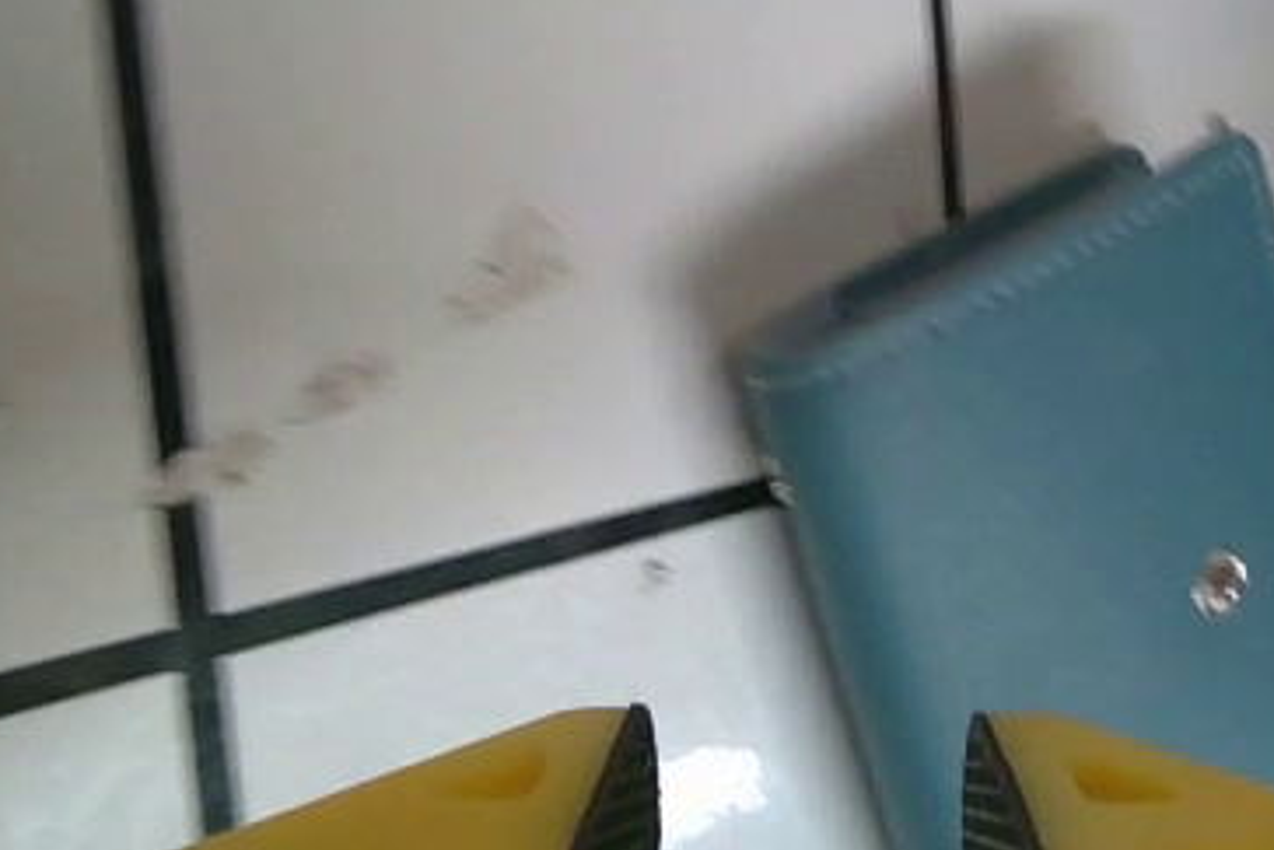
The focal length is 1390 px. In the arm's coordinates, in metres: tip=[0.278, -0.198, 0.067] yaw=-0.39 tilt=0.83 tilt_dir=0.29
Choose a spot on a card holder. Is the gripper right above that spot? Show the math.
Card holder: at (1111, 505)
Where the gripper would land: (431, 622)
Offset right in the image ≈ 0.075 m
Offset up in the image ≈ 0.007 m
Image right, in the arm's axes = (cos(yaw), sin(yaw)) = (cos(-0.39), sin(-0.39)) = (0.925, -0.380)
Image up, in the arm's axes = (-sin(yaw), cos(yaw)) = (0.380, 0.925)
Move = offset right · image right + offset up · image up = 0.075 · (0.925, -0.380) + 0.007 · (0.380, 0.925) = (0.072, -0.022) m
Goal = tip + move = (0.278, -0.198) + (0.072, -0.022) = (0.350, -0.220) m
Length of the move = √(0.072² + (-0.022)²) = 0.075 m
Lined up (within 0.02 m)? 0.075 ≥ 0.02, so no
